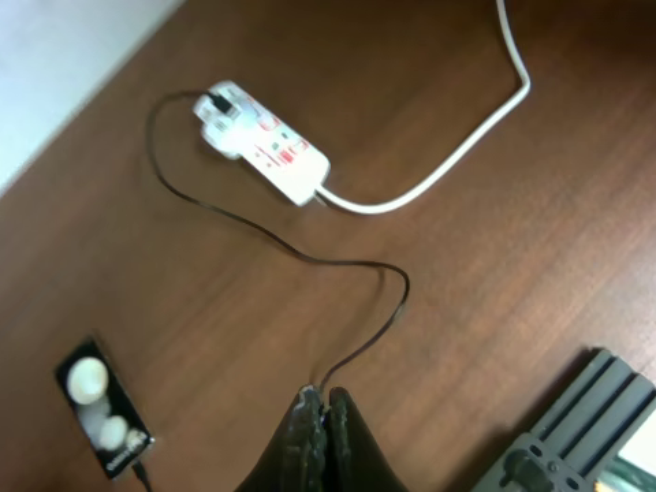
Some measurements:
depth reading for the spot at pixel (x=0, y=176): 26.5 inches
measured depth of the spot at pixel (x=540, y=30): 20.5 inches
depth reading for the spot at pixel (x=480, y=171): 19.4 inches
depth reading for the spot at pixel (x=584, y=353): 16.4 inches
